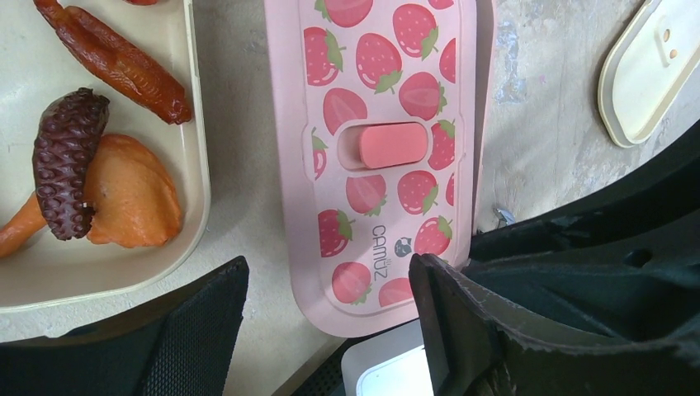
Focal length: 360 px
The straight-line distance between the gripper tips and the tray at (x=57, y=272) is 0.117 m.
